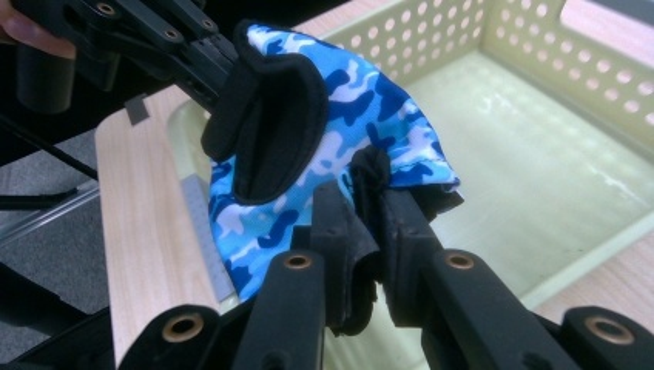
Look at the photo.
Question: If I drew a straight line from the point at x=113, y=117 to the spot at x=340, y=131, how long would it be, in cm? Answer in a sentence.
Answer: Between the point at x=113, y=117 and the spot at x=340, y=131, the distance is 37.2 cm.

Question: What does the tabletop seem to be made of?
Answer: Light wood or wood-look laminate

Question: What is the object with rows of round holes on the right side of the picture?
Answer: It is a pale green plastic basket.

Question: Between the spot at x=340, y=131 and the point at x=113, y=117, which is nearer the lens? Answer in a sentence.
Answer: Measured from the camera, the closer of the point at x=113, y=117 and the spot at x=340, y=131 is the spot at x=340, y=131.

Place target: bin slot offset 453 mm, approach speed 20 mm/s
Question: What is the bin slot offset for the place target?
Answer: 453 mm

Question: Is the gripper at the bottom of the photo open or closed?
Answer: It is closed on some black fabric.

